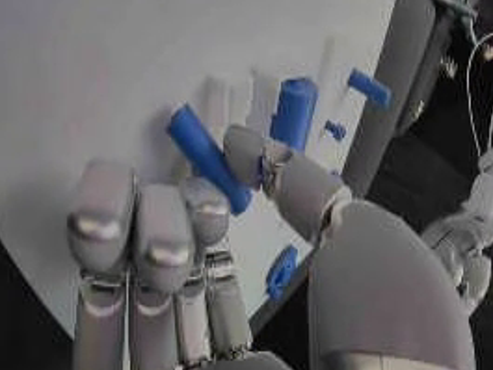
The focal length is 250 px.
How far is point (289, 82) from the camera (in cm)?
14.0
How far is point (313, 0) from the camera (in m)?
0.144
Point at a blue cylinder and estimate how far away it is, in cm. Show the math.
Position in the image: (293, 118)
Edges: (278, 108), (311, 116)
Span in pixels = sqrt((311 - 278)^2 + (116 - 108)^2) = 34 px
Real span: about 2.1 cm
Distance from the camera = focal length * real span / span in pixels = 250 * 2.1 / 34 = 15.4 cm
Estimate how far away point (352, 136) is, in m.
0.346
